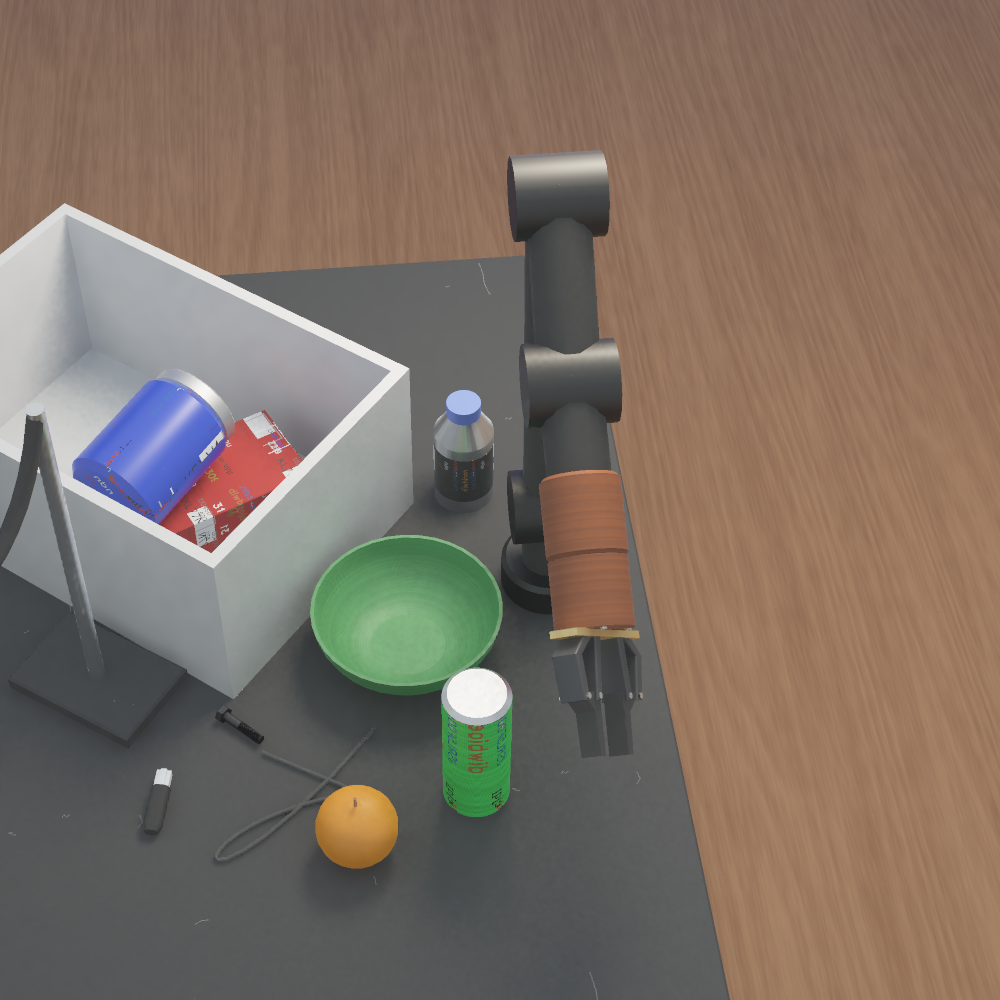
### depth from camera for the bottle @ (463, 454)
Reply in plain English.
The bottle @ (463, 454) has a depth from the camera of 1.69 meters.

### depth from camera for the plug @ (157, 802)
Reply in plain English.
The plug @ (157, 802) has a depth from the camera of 1.53 meters.

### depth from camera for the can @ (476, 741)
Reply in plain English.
The can @ (476, 741) has a depth from the camera of 1.46 meters.

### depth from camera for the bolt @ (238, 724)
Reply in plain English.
The bolt @ (238, 724) has a depth from the camera of 1.59 meters.

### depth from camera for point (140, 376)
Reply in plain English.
Point (140, 376) has a depth from the camera of 1.86 meters.

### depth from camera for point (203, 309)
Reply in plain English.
Point (203, 309) has a depth from the camera of 1.73 meters.

